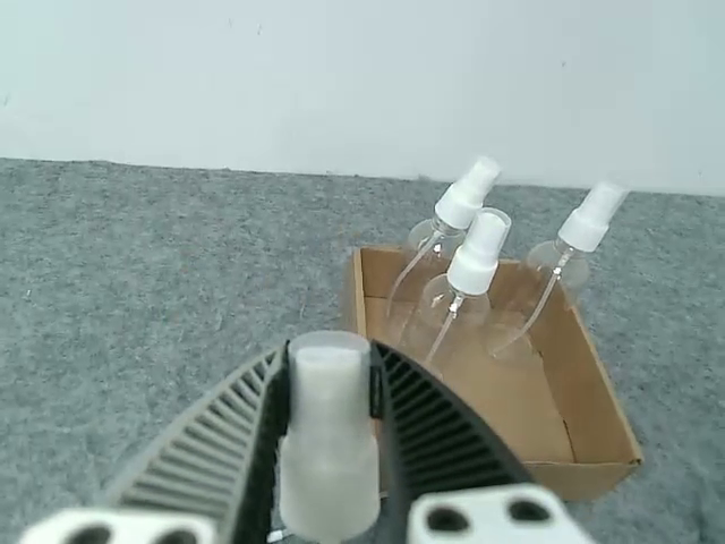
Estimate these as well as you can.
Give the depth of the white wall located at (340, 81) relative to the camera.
The camera's distance to the white wall located at (340, 81) comes out to 51.7cm.
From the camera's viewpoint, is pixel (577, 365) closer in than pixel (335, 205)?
yes
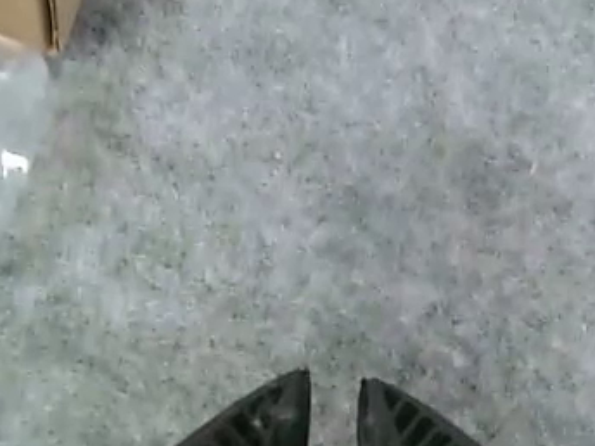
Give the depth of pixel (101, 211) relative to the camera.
The camera's distance to pixel (101, 211) comes out to 16.6cm.
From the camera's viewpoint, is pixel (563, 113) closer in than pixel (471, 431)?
no
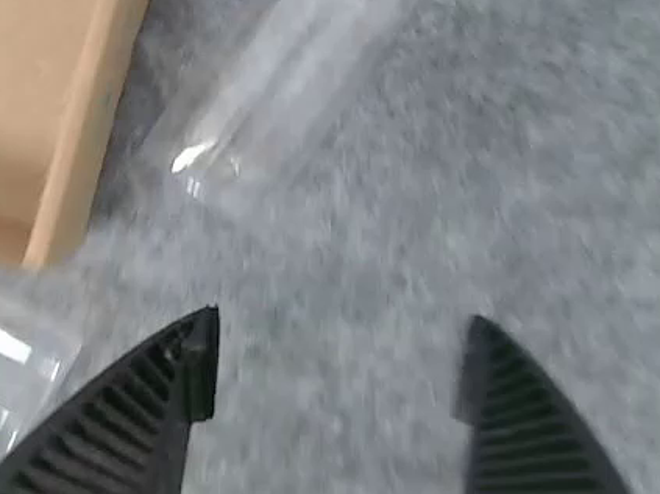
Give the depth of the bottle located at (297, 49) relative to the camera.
The camera's distance to the bottle located at (297, 49) comes out to 23.5cm.
